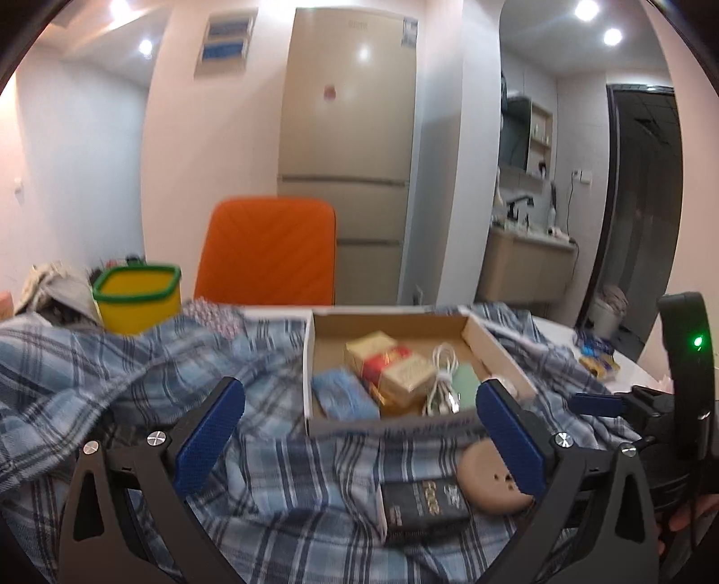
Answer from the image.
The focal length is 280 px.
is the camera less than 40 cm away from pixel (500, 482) yep
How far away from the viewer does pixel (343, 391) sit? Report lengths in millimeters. 251 mm
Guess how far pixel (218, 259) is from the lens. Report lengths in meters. 0.631 m
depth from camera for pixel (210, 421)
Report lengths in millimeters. 77 mm
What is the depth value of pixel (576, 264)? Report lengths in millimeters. 1547 mm
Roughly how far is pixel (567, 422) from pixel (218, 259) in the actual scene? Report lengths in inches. 30.1 in
